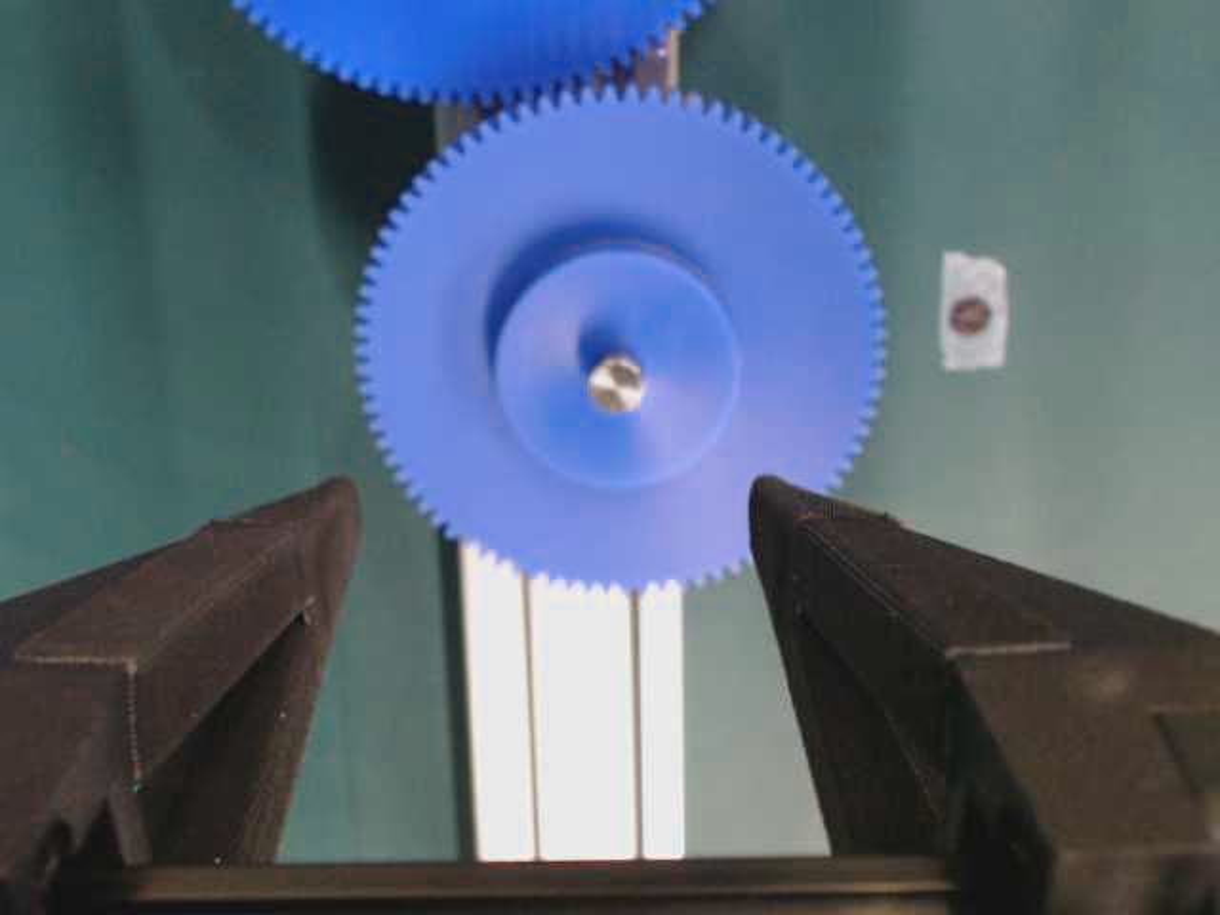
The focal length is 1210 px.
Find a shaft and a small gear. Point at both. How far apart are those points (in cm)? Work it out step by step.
Shaft: at (614, 382), depth ≈ 26.7 cm
Small gear: at (763, 382), depth ≈ 28.5 cm
Difference in the image plane ≈ 3.5 cm
Depth difference = 28.5 - 26.7 = 1.8 cm
Distance = √(difference in the image plane² + depth difference²) = √(3.5² + 1.8²) = 3.9 cm
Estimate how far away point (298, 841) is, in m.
0.39
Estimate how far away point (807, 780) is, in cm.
37.7
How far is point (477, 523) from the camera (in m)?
0.30
